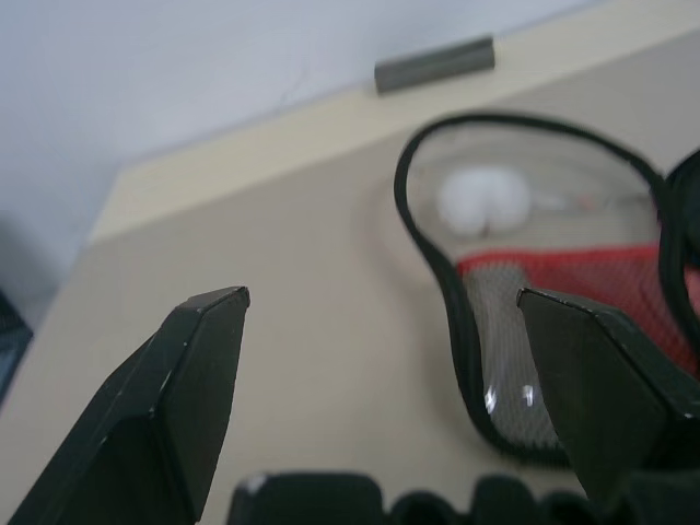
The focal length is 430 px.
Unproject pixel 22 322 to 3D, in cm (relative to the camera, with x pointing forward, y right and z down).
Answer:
(75.1, -58.2, 9.8)

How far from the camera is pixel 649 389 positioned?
0.203 feet

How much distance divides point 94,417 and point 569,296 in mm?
86

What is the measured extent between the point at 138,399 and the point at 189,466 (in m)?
0.015

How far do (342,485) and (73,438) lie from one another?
3.6 cm

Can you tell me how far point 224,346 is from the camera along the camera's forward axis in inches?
3.31

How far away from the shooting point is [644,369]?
64 mm

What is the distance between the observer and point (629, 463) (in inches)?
2.56

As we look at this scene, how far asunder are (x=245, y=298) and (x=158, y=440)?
4.5 cm

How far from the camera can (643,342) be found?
69 mm

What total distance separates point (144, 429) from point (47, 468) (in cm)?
1.2

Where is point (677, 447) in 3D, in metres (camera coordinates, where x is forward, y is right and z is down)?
(0.059, 0.046, 0.025)

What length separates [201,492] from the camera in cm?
7.0

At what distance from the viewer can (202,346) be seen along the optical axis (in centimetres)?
7.2

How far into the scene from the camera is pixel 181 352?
66 mm

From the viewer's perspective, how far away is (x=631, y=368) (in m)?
0.065

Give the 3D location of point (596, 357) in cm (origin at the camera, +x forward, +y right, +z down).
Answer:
(7.3, 4.2, 1.5)

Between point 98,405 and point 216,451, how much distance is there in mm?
25
